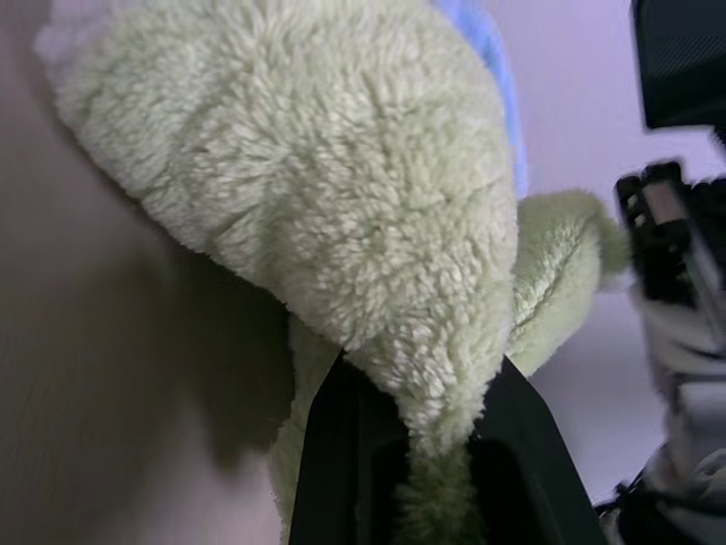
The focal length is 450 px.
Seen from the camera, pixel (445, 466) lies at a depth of 6.0 centimetres.
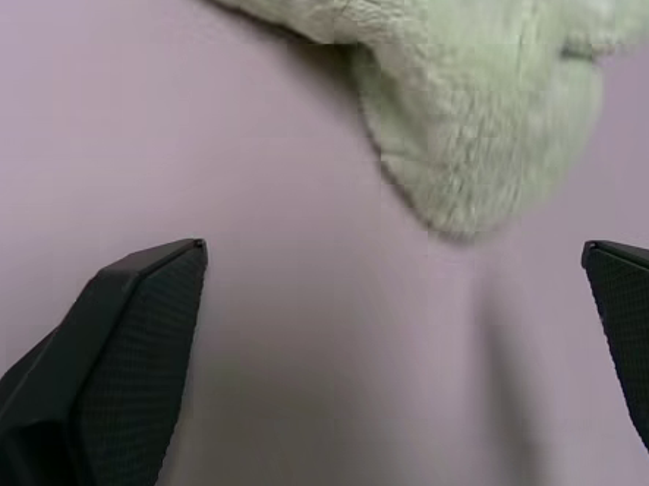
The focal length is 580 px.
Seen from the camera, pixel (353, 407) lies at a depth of 12.0 centimetres.
